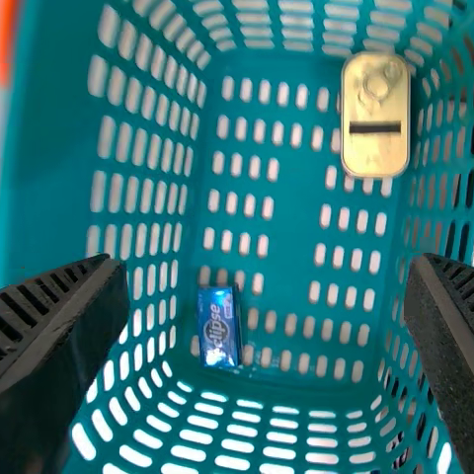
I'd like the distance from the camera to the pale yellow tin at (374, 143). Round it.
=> 0.32 m
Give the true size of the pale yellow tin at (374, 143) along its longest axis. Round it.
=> 0.10 m
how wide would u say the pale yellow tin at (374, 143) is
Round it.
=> 0.06 m
